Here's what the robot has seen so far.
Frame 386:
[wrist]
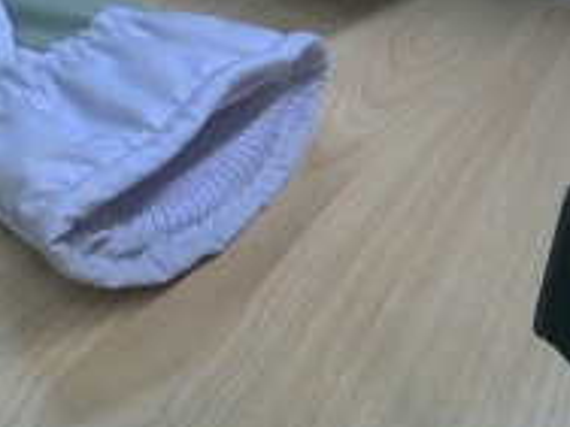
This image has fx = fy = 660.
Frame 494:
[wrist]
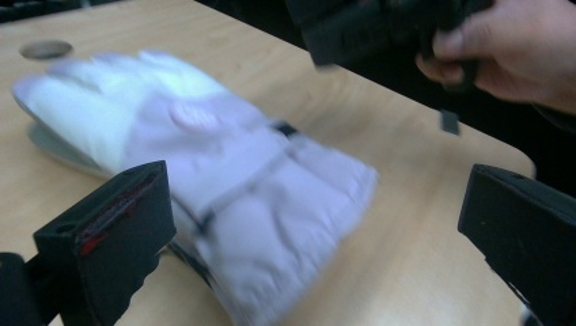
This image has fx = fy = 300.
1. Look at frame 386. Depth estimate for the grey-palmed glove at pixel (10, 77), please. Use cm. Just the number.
16.0
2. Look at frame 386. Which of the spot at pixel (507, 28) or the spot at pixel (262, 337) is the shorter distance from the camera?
spot at pixel (262, 337)
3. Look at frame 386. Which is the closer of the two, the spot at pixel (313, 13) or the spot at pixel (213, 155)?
spot at pixel (213, 155)
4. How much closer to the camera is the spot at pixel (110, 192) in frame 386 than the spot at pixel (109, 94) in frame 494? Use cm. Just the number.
5.7
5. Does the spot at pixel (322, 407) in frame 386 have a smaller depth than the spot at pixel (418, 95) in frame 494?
yes
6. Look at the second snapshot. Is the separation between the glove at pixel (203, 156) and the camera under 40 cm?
yes
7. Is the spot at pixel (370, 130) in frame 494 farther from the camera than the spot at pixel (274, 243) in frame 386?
yes
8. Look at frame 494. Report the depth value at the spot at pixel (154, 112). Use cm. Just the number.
18.3
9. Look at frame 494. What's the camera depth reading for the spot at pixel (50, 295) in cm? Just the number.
5.5
